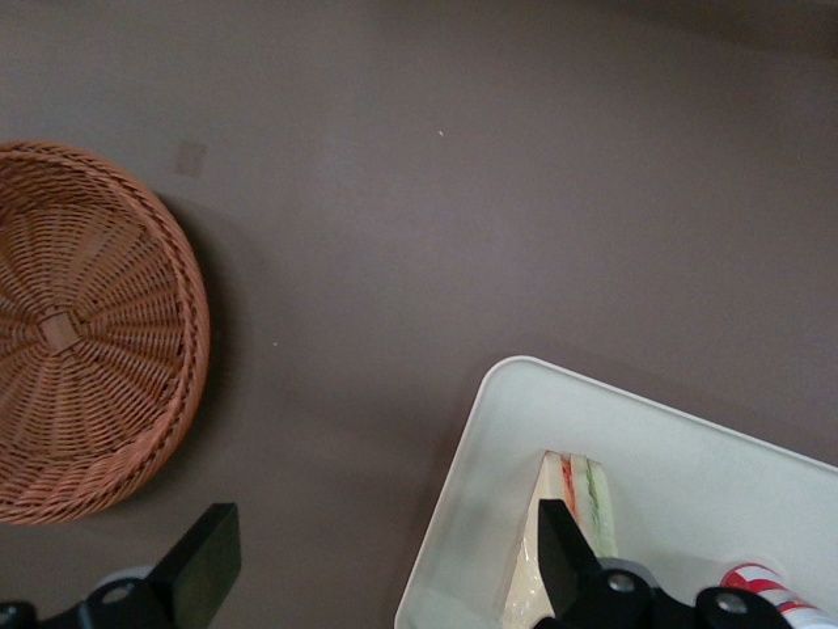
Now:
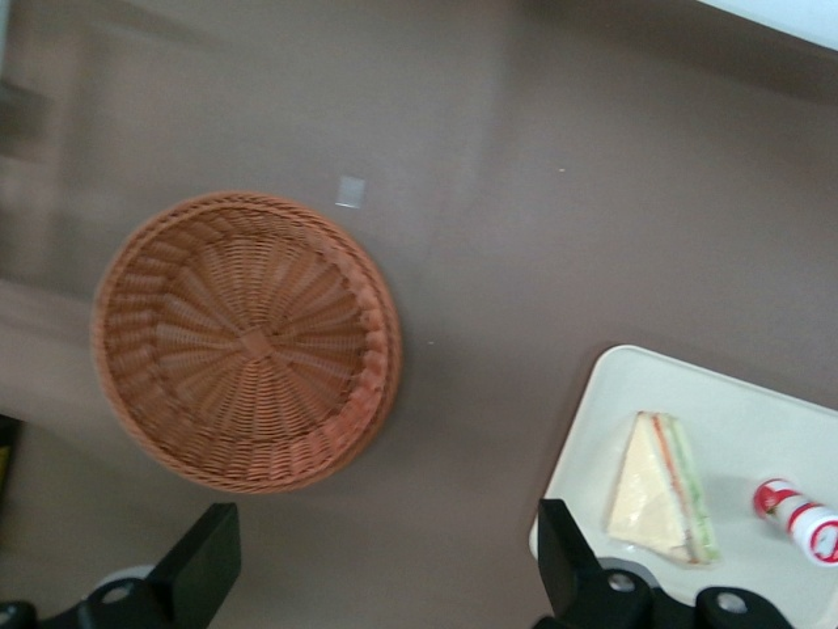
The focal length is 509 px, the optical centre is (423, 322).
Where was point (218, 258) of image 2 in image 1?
[26, 229]
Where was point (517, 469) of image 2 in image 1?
[382, 523]
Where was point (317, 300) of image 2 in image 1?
[137, 283]
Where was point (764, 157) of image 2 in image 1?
[704, 119]
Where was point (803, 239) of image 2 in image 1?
[767, 223]
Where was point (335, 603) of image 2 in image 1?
out of view
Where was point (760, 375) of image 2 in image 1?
[718, 409]
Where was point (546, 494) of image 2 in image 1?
[419, 562]
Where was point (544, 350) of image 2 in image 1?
[417, 360]
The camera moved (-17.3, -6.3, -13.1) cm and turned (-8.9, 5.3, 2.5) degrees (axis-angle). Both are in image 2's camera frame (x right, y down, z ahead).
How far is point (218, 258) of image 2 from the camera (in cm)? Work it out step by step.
In image 1: (26, 229)
Lens distortion: small
With the camera's turn undone = (26, 229) rotated by (8.9, -5.3, -2.5) degrees = (-81, 153)
Disparity in x = -81 - 218 = -299 px
Pixels from centre = -81 - 423 = -504 px
Depth = (focal length * move right - pixels from centre * move ahead) / disparity = (509 * (-17.3) - (-504) * (-13.1)) / (-299) = (-8805.7 - 6602.4) / (-299) = -15408.1 / (-299) = 51.5 cm
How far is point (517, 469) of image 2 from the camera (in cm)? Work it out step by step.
In image 1: (382, 523)
Lens distortion: small
With the camera's turn undone = (382, 523) rotated by (8.9, -5.3, -2.5) degrees = (344, 440)
Disparity in x = 344 - 517 = -173 px
Pixels from centre = 344 - 423 = -79 px
Depth = (focal length * move right - pixels from centre * move ahead) / disparity = (509 * (-17.3) - (-79) * (-13.1)) / (-173) = (-8805.7 - 1034.9) / (-173) = -9840.6 / (-173) = 56.9 cm
